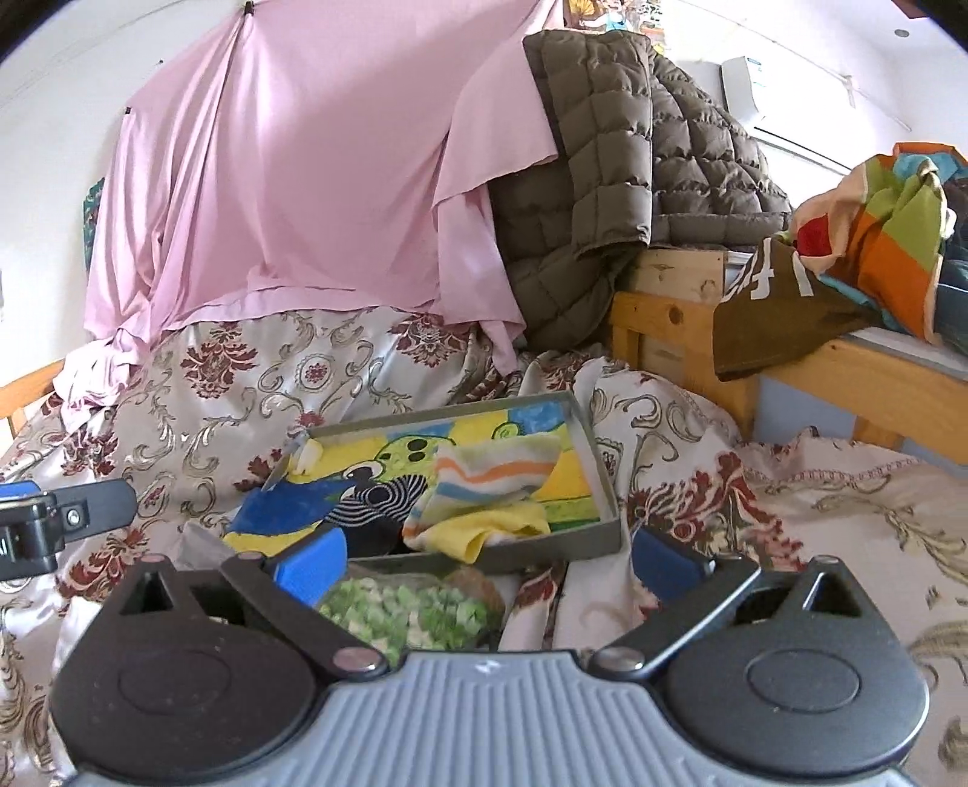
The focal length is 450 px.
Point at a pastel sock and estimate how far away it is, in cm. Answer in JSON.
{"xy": [490, 479], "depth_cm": 34.6}
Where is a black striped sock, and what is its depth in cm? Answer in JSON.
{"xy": [376, 500], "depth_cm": 40.5}
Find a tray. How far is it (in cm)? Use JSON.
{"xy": [599, 485], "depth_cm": 39.2}
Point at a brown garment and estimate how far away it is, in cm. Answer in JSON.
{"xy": [781, 315], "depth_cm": 34.2}
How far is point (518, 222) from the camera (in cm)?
74.4
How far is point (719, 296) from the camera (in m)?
0.489
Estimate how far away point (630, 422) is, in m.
0.437
